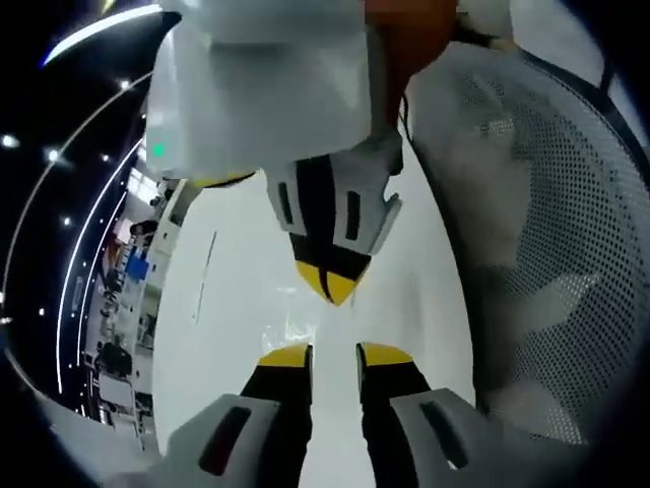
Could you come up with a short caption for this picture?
Yellow-tipped robot grippers over a white table

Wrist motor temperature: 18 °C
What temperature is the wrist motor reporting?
18 °C

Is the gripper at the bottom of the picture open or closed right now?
Open, with a gap between the fingertips

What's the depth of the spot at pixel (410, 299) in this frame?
20.8 centimetres.

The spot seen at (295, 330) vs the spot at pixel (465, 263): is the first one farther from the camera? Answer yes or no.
Yes.

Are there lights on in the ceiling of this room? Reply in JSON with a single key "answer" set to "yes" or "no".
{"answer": "yes"}

